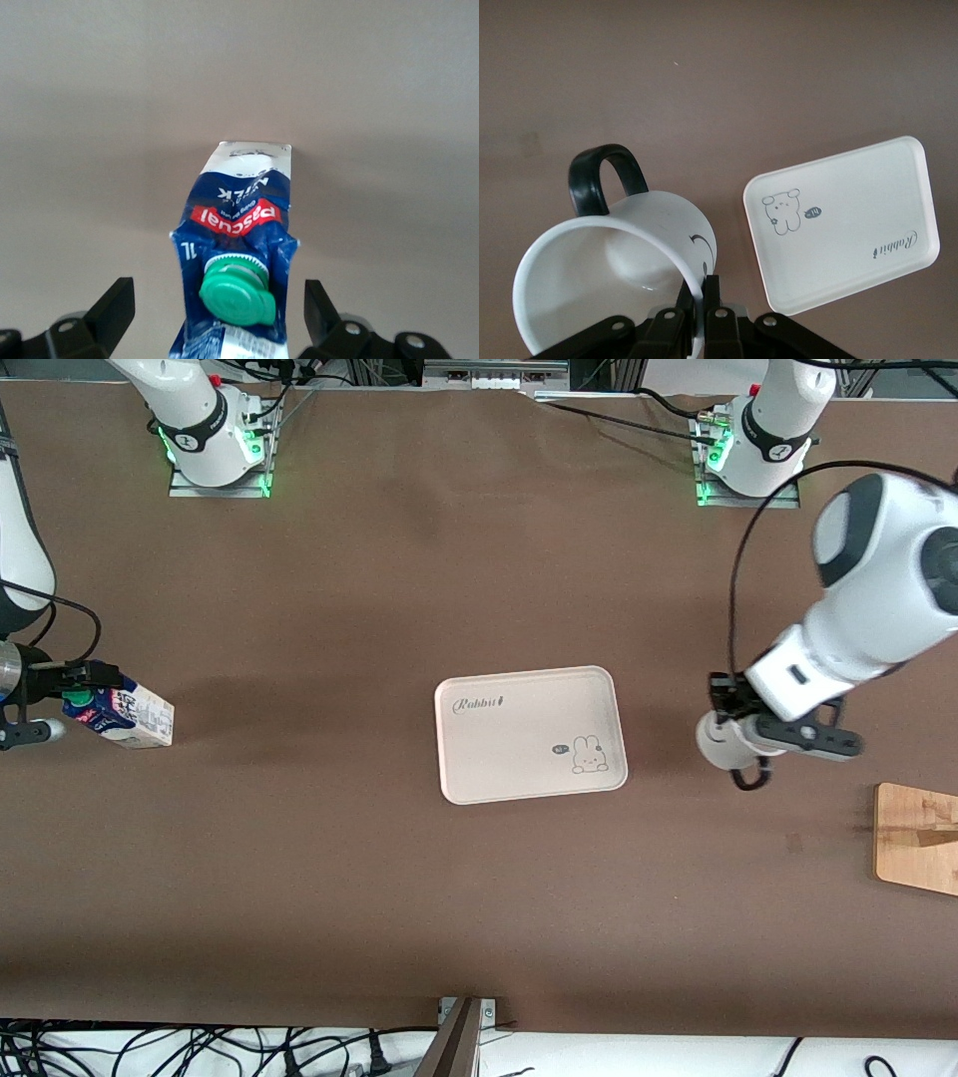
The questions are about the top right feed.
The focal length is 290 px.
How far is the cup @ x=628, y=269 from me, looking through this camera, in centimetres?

It's 21.5 centimetres away.

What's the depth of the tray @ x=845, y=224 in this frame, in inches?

That's 17.8 inches.

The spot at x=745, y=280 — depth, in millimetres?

Its depth is about 428 millimetres.

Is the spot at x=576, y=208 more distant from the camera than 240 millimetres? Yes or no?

no

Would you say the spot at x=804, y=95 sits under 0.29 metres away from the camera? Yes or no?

no

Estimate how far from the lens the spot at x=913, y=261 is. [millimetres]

Close to 480 millimetres.

